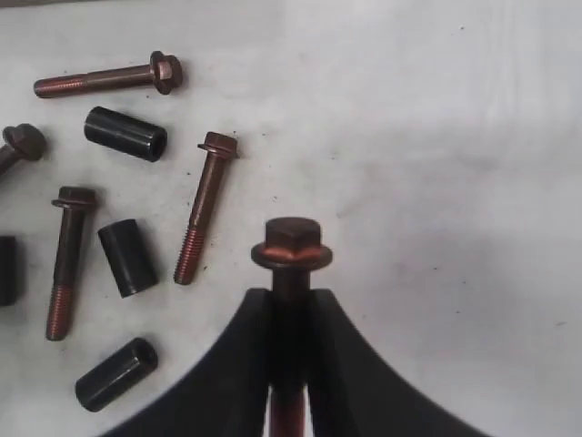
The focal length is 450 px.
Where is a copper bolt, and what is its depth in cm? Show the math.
Position in the image: (75, 200)
Opposite edges: (45, 334), (77, 187)
Span in the image = √((77 - 45)² + (334 - 187)²) = 150 px
Real span ≈ 7.1 cm
Distance = focal length · real span / span in the image = 450 · 7.1 / 150 = 21.3 cm
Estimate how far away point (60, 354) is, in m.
0.218
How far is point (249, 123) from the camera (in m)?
0.220
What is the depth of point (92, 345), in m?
0.217
